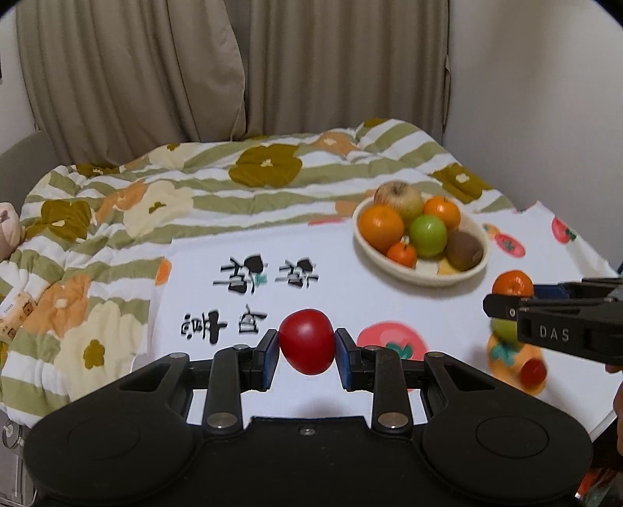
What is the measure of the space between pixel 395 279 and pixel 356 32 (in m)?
1.267

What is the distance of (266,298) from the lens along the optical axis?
0.333 metres

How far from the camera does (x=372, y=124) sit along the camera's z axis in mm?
1139

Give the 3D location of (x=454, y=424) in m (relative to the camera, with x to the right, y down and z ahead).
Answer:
(0.035, 0.036, 0.055)

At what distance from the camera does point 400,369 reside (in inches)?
3.47

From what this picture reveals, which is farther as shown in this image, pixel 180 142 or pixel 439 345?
pixel 180 142

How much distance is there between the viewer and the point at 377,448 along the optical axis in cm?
5.3

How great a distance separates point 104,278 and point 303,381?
67.0cm

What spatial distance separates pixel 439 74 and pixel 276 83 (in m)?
0.800

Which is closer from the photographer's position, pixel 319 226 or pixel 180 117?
pixel 319 226

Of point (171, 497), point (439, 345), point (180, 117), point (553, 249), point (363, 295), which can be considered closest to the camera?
point (171, 497)

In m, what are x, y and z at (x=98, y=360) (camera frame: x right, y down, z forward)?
(-0.433, 0.184, 0.466)

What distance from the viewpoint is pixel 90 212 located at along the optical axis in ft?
2.705

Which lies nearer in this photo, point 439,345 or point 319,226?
point 439,345

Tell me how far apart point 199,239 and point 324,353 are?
1.181 ft

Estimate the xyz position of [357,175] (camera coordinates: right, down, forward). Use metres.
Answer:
(0.157, -0.298, 0.867)

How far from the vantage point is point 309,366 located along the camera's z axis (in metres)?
0.137

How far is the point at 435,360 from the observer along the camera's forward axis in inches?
3.68

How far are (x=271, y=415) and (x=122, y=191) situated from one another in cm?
105.3

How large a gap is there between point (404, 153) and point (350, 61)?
547 millimetres

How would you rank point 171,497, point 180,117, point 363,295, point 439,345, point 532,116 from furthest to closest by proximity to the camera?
point 180,117
point 532,116
point 363,295
point 439,345
point 171,497

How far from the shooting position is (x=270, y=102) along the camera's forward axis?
116.9cm

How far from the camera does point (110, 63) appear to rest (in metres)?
0.826
